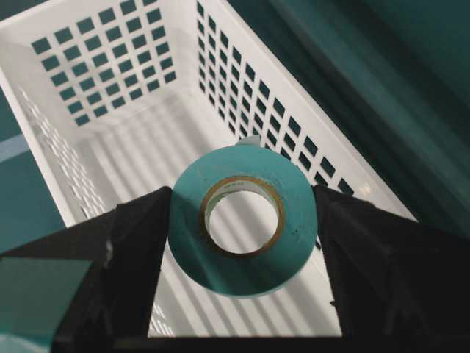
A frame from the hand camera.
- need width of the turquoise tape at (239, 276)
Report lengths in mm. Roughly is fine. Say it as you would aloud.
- Forty-five millimetres.
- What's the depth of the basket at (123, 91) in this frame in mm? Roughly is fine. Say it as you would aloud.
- Three hundred seventy-three millimetres.
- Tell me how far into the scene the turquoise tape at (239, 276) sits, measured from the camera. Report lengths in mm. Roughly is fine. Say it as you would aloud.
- One hundred forty-one millimetres.
